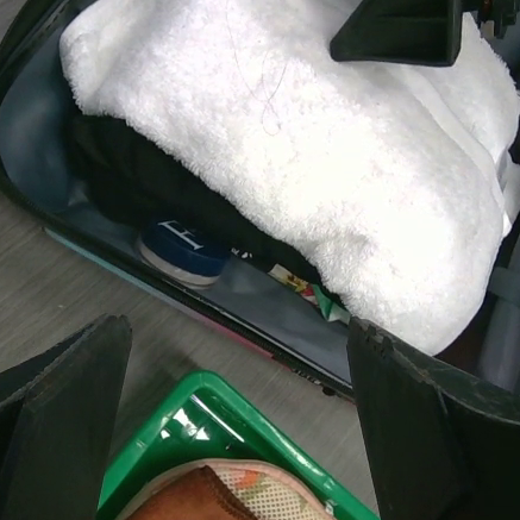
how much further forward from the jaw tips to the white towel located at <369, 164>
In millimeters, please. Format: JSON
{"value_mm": 155}
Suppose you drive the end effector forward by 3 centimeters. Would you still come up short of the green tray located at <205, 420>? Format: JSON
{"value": true}
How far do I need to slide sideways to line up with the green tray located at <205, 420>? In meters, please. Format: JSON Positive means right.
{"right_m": -0.029}
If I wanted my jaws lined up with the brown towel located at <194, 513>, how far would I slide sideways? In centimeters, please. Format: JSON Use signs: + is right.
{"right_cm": -3.0}
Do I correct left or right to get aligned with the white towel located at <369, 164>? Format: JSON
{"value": "right"}
